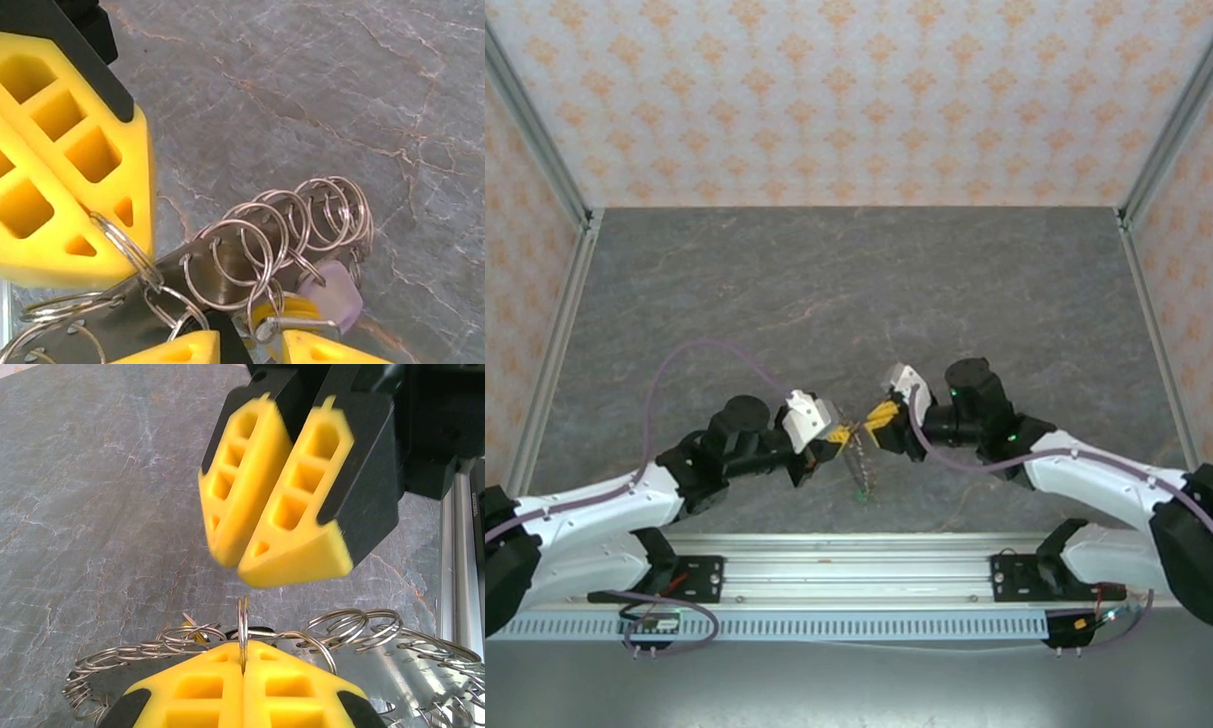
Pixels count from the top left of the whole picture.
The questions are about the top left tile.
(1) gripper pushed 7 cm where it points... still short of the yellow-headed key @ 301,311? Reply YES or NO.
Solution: NO.
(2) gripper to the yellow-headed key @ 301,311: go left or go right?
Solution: Right.
